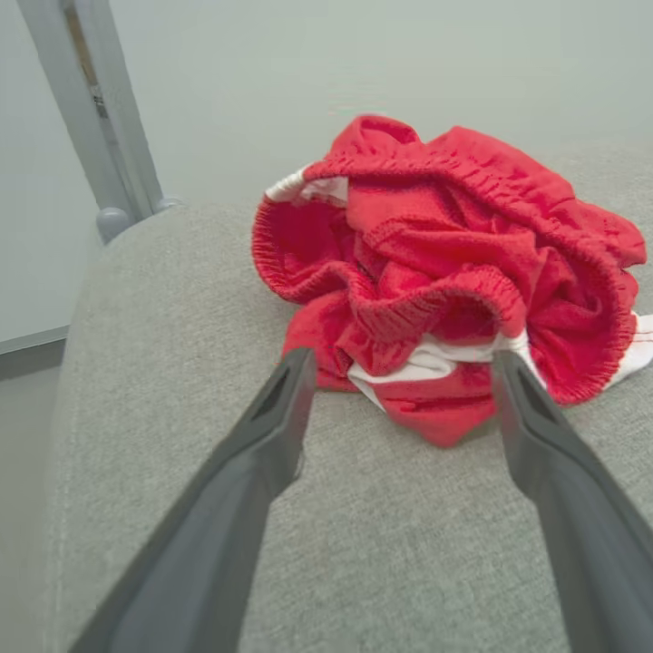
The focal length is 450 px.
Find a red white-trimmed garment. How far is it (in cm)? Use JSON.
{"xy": [444, 259], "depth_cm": 16.5}
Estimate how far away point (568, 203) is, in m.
0.176
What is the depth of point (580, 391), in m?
0.165
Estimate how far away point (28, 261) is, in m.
0.560
